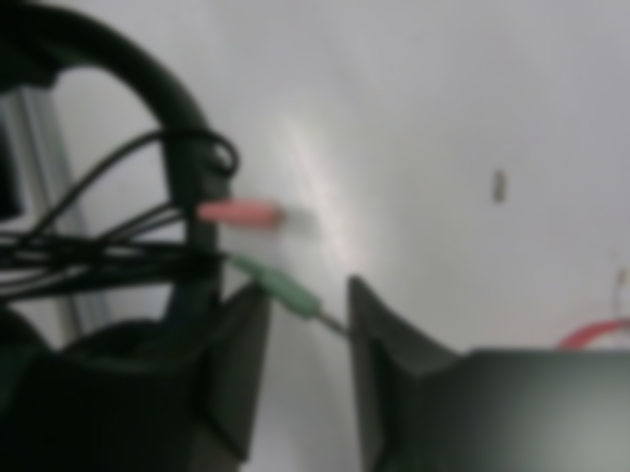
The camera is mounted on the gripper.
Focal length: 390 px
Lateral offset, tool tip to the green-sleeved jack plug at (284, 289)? Left by 0.007 meters
